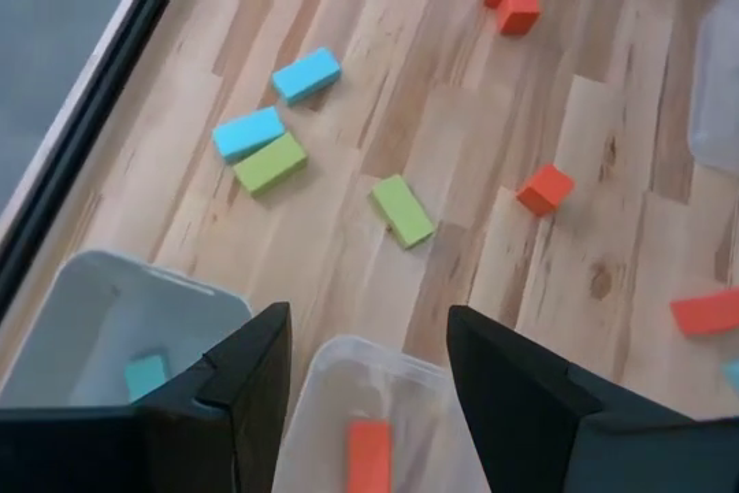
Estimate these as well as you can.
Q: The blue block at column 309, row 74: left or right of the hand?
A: left
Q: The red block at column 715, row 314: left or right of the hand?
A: right
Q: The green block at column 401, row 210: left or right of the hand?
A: right
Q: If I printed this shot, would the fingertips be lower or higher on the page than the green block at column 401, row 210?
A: lower
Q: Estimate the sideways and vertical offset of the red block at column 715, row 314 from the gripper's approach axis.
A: right 29.7 cm / down 11.8 cm
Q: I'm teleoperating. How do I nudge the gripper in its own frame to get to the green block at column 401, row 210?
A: right 4.0 cm / down 4.4 cm / forward 28.0 cm
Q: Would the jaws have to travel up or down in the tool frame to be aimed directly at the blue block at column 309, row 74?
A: up
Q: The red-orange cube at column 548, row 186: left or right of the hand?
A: right
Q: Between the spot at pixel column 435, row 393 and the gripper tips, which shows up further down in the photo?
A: the spot at pixel column 435, row 393
